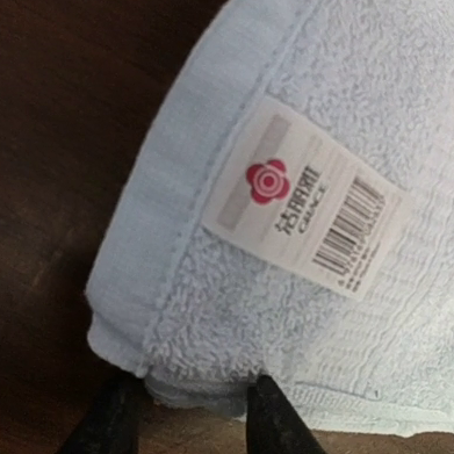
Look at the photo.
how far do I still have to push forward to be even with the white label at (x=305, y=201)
0.4 in
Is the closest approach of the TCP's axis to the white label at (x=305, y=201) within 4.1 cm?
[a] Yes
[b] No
[b]
